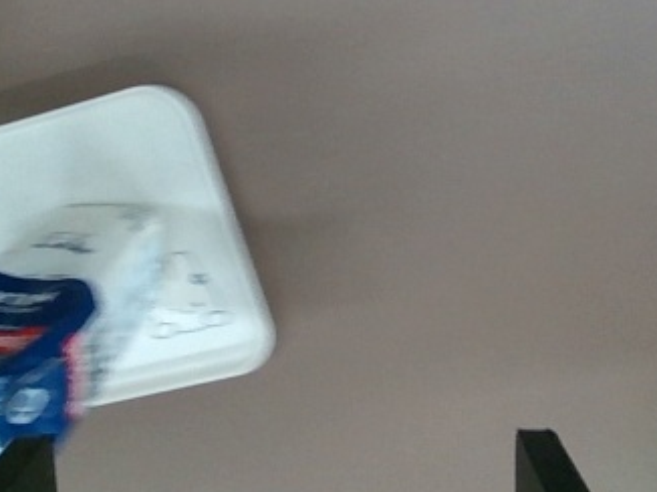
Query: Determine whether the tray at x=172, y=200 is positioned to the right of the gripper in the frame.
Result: Nope
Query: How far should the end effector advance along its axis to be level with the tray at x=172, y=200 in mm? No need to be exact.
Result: 364 mm
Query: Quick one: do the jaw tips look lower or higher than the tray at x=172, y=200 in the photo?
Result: Lower
